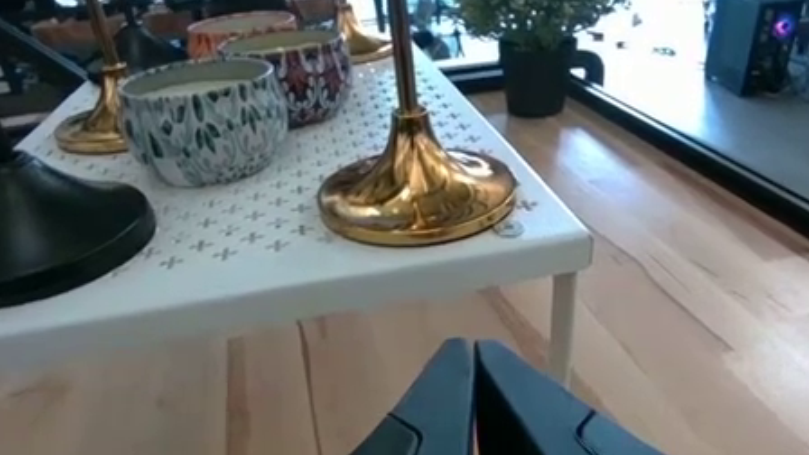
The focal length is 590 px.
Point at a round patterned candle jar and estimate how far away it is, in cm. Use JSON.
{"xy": [203, 105], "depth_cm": 19.4}
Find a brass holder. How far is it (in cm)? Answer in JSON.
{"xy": [423, 194], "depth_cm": 17.6}
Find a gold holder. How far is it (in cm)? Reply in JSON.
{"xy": [87, 136], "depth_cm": 25.9}
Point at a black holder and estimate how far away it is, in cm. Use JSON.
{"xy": [46, 228], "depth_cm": 16.3}
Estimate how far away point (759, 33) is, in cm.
309.8
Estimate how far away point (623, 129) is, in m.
0.628
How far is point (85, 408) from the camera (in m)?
0.318
